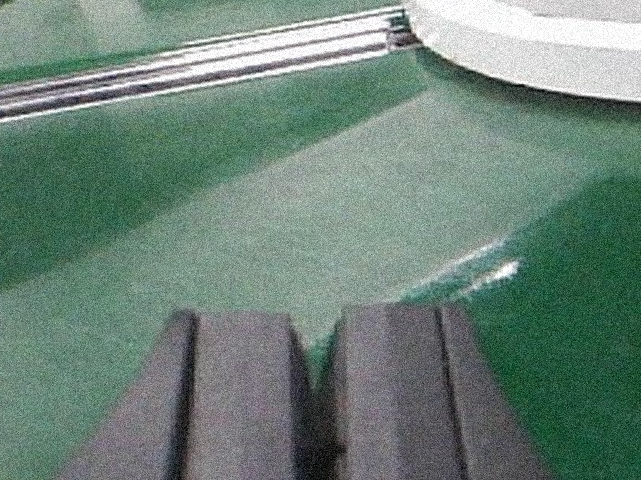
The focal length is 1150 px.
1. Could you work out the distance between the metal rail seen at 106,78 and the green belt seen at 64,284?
Roughly 34.2 cm.
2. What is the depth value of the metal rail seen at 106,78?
That's 88.5 cm.
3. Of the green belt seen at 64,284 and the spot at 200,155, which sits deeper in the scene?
The spot at 200,155 is more distant.
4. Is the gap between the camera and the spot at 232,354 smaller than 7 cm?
no
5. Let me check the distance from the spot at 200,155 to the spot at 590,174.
Best guess: 24.3 cm.
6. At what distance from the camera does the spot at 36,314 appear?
Roughly 55.4 cm.
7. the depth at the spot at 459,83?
Roughly 73.6 cm from the viewpoint.
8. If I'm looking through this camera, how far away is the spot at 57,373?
Its depth is about 50.3 cm.
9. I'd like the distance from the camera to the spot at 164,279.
56.4 cm from the camera.
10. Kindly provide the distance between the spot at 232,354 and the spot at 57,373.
~41.0 cm
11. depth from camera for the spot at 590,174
Around 58.2 cm.
